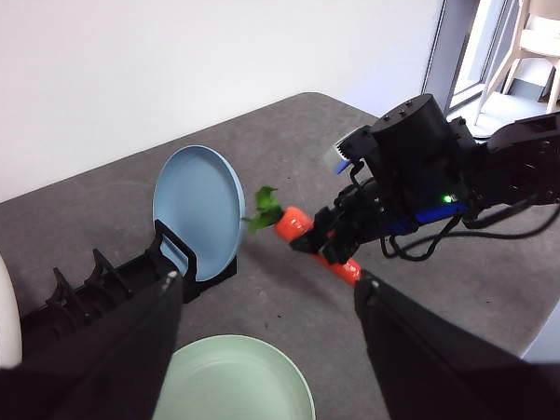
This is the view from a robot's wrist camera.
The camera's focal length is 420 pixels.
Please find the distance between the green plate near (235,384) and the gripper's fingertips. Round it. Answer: 17 inches
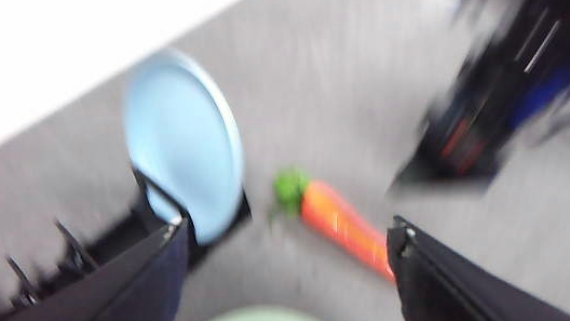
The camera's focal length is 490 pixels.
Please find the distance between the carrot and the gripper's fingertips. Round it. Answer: 16 inches
